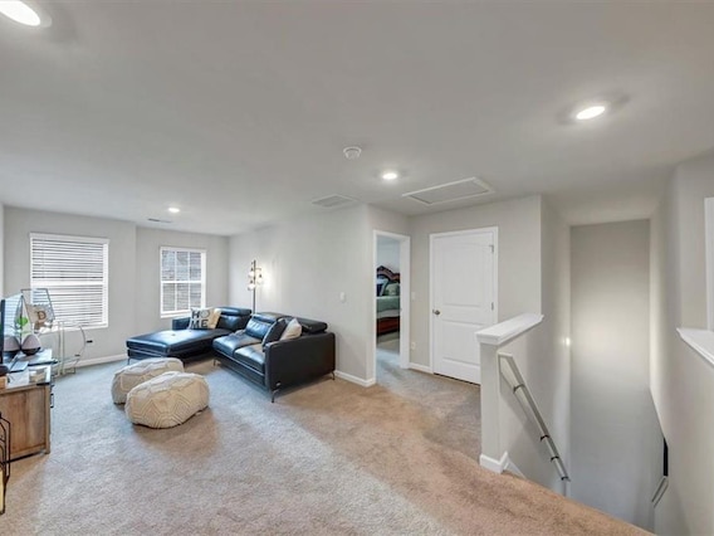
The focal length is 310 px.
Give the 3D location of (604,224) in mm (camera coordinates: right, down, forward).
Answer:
(4206, -743, 5496)

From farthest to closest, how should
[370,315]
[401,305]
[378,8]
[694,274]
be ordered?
[401,305]
[370,315]
[694,274]
[378,8]

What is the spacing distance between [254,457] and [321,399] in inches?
47.5

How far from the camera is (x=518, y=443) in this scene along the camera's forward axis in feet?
9.28

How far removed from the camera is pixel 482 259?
13.8 ft

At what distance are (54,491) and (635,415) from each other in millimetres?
7022

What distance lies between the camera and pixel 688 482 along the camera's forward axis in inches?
98.8

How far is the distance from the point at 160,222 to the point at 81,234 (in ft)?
3.76

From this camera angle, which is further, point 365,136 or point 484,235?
point 484,235

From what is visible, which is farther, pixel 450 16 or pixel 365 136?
pixel 365 136

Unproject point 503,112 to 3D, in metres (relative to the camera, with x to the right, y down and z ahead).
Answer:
(0.87, -0.93, 1.90)

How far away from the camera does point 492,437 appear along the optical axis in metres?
2.38

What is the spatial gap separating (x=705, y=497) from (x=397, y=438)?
202 centimetres

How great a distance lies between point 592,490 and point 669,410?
2.84 meters

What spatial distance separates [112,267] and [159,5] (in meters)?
5.45

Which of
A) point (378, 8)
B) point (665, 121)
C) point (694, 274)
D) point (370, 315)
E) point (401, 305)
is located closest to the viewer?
point (378, 8)

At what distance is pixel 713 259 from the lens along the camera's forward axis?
8.70 ft

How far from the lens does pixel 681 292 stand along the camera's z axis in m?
2.83

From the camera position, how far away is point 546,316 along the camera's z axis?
158 inches

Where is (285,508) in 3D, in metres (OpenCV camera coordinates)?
(-0.45, 1.49, 1.88)

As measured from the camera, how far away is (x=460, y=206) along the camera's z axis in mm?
4313

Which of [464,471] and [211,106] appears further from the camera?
[464,471]

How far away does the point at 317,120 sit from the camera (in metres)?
1.92
